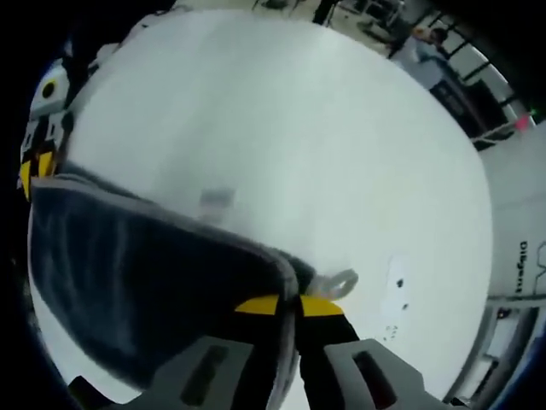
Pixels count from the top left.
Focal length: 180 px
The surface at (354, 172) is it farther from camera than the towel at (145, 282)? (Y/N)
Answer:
Y
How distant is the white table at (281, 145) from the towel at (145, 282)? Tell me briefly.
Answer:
Roughly 166 millimetres in a straight line.
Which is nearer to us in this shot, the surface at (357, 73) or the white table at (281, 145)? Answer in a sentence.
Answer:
The white table at (281, 145) is closest.
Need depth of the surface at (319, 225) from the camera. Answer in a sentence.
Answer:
That's 147 millimetres.
